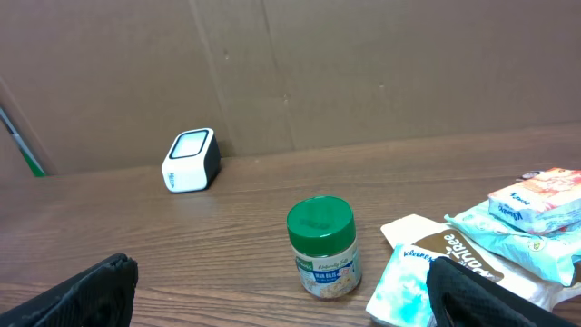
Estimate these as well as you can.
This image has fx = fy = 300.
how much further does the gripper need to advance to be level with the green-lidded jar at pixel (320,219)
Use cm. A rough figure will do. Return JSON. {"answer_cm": 16}
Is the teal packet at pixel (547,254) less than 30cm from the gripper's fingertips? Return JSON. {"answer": true}
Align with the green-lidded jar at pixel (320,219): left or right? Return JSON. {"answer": "right"}
